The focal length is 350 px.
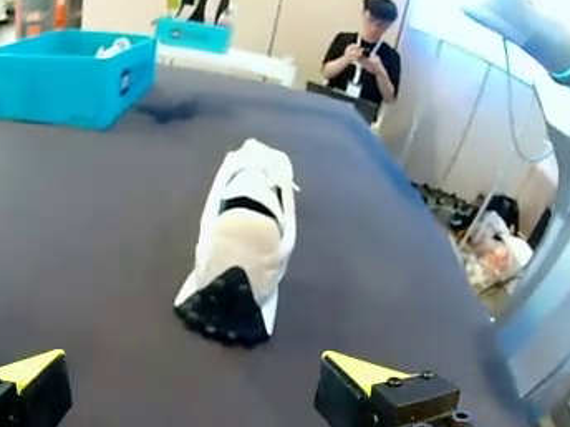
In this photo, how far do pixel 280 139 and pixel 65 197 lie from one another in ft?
1.515

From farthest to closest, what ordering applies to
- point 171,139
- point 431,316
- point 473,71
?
point 473,71, point 171,139, point 431,316

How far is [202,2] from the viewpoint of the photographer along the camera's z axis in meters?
1.648

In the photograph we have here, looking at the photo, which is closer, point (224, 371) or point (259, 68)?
point (224, 371)

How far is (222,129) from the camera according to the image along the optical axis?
703 mm

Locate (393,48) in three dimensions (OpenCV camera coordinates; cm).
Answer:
(71.9, -99.1, 193.0)

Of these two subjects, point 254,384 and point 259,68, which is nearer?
point 254,384

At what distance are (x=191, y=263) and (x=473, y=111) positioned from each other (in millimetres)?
2659

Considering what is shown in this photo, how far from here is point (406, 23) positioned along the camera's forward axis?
2.012m

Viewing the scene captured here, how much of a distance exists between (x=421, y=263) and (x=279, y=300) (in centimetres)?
25.7

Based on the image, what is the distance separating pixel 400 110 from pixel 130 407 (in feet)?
8.180

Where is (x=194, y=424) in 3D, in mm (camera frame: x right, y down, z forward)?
(-60, 160, 225)

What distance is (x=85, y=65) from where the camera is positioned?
489mm

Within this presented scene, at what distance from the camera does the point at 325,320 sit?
1.171 ft

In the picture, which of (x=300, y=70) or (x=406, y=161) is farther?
(x=406, y=161)

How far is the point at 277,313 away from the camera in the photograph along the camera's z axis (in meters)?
0.345

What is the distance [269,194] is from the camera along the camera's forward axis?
0.335m

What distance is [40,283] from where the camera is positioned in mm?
272

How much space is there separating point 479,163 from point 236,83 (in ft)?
7.613

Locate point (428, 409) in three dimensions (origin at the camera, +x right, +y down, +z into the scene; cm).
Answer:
(3.8, 4.6, 7.2)

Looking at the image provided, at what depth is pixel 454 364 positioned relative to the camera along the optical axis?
0.353 m

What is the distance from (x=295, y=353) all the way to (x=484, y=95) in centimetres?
268.9

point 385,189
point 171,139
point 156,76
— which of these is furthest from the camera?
point 156,76
